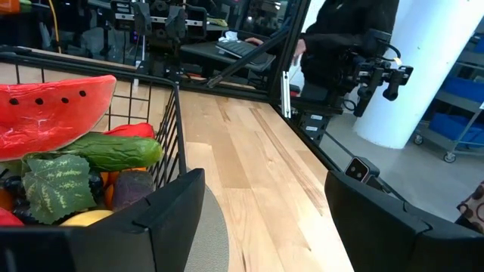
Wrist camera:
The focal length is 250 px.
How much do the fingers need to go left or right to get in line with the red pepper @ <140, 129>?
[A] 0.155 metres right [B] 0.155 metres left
[B] 0.155 metres left
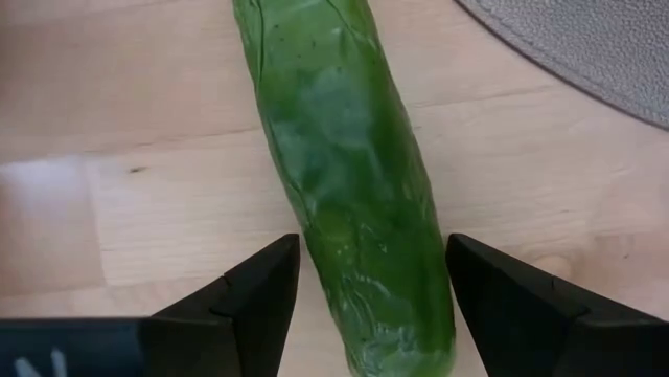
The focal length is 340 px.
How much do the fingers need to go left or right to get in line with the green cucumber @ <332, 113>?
0.011 metres left.
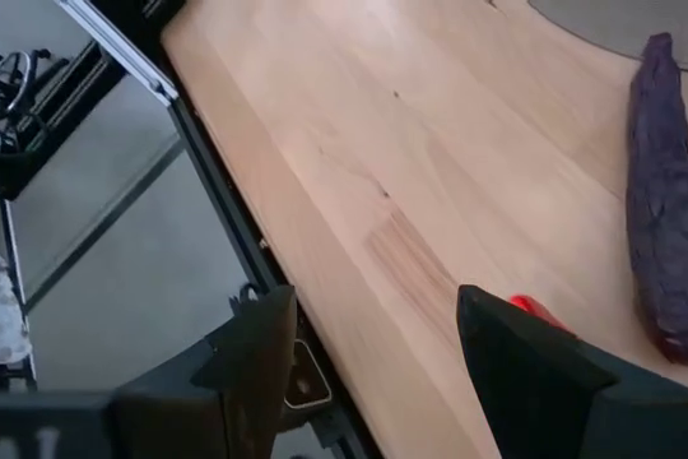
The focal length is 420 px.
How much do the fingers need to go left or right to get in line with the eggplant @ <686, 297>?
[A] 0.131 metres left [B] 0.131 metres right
[B] 0.131 metres right
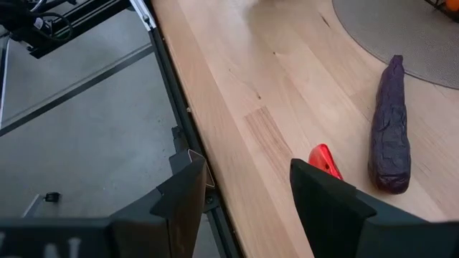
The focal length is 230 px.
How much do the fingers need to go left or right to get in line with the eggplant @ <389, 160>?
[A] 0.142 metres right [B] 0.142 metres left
[A] 0.142 metres right
